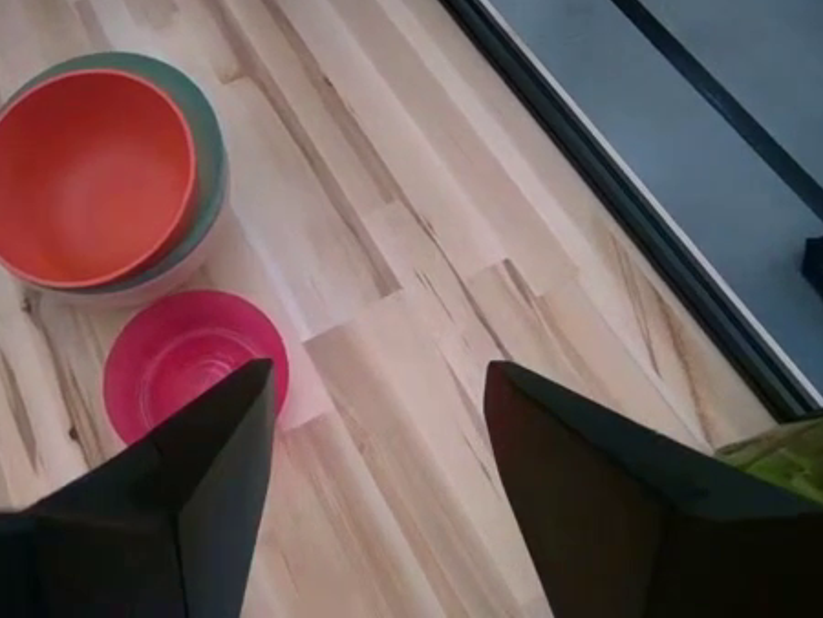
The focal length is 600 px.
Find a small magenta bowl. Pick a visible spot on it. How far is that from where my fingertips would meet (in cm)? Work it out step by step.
Where the fingertips would meet: pixel (384, 391), depth ≈ 10.9 cm
Small magenta bowl: pixel (192, 362), depth ≈ 42.3 cm
Ahead = object depth − fingertip depth = 42.3 − 10.9 = 31.4 cm
Right of the fingertips ≈ -10.6 cm
Down from the fingertips ≈ 3.3 cm
Distance = √(ahead² + right² + down²) = √(31.4² + (-10.6)² + 3.3²) = 33.3 cm
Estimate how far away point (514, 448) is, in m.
0.093
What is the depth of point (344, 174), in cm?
49.1
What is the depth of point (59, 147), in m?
0.425
